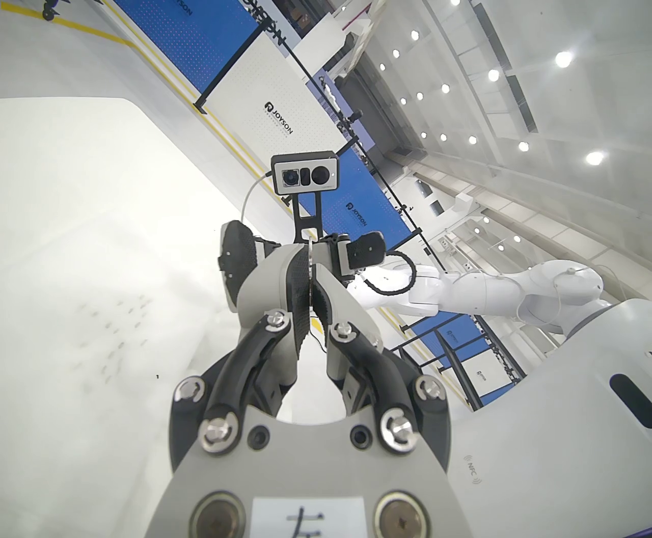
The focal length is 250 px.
Say which is more distant from the camera: the spot at <347, 204> or the spot at <563, 475>. Answer in JSON.
=> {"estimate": "spot at <347, 204>"}
Does the spot at <74, 109> lie farther from the camera than the spot at <520, 75>? Answer in JSON.
=> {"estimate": false}
distance camera the spot at <225, 384>
Answer in mm. Answer in JSON.
=> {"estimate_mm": 69}
